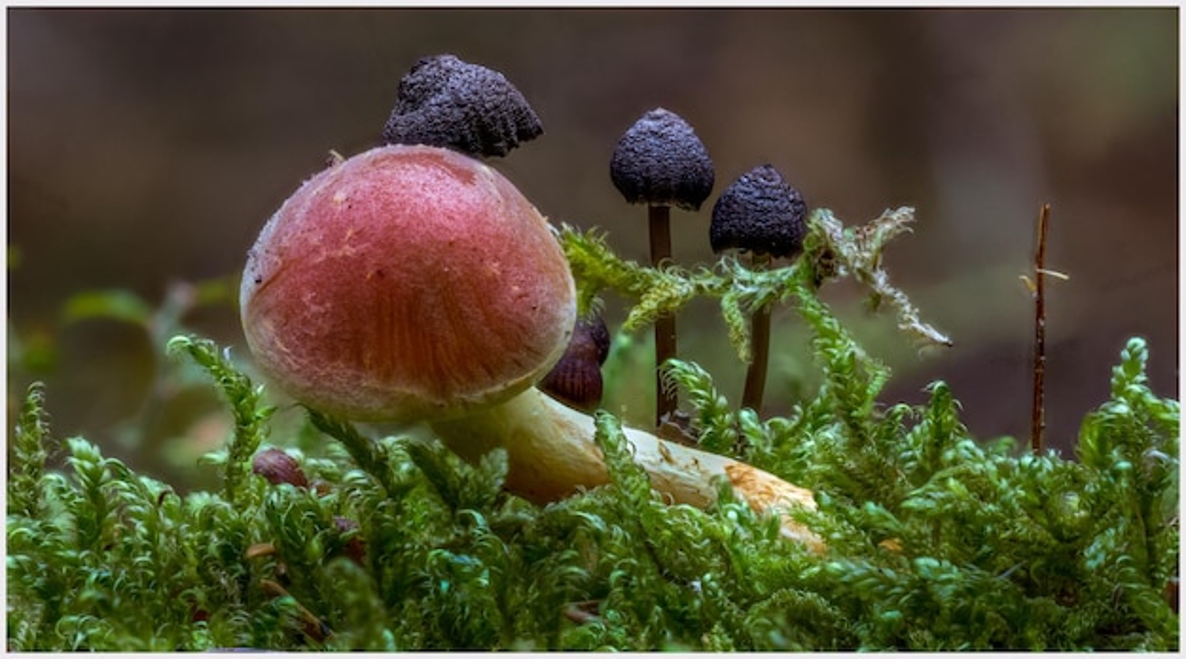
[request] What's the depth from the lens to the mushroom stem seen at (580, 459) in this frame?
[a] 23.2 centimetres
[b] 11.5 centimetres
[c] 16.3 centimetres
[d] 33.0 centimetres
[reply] [c] 16.3 centimetres
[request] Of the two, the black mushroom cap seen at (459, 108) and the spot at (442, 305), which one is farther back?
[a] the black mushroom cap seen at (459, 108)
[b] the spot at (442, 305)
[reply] [a] the black mushroom cap seen at (459, 108)
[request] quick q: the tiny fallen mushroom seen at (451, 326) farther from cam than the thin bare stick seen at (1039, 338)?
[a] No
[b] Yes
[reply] [a] No
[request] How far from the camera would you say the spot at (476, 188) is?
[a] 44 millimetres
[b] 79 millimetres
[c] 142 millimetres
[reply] [c] 142 millimetres
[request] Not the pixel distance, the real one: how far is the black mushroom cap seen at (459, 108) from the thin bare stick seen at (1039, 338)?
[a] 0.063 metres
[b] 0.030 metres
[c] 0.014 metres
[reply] [a] 0.063 metres
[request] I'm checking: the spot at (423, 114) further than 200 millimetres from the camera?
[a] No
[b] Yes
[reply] [a] No
